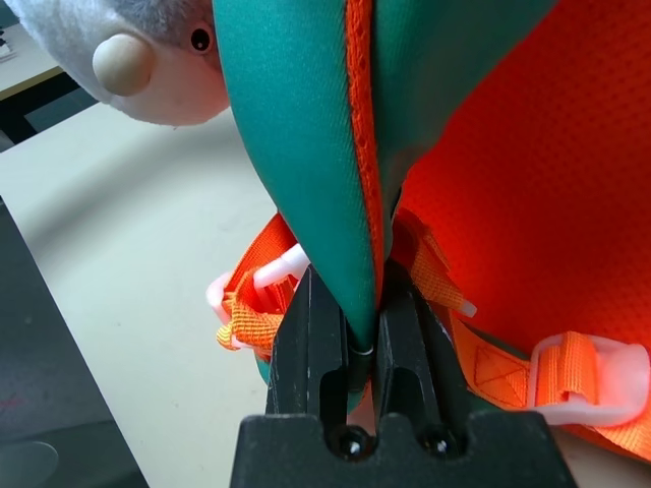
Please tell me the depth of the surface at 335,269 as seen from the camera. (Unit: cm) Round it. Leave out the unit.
9
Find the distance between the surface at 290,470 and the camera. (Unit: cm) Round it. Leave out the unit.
6
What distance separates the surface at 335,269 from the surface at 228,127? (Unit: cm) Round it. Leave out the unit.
44
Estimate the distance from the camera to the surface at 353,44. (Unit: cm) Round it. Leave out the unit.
7
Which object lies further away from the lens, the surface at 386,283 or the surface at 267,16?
surface at 386,283
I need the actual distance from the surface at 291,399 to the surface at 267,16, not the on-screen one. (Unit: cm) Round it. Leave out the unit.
7
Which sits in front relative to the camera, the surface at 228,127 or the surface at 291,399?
surface at 291,399
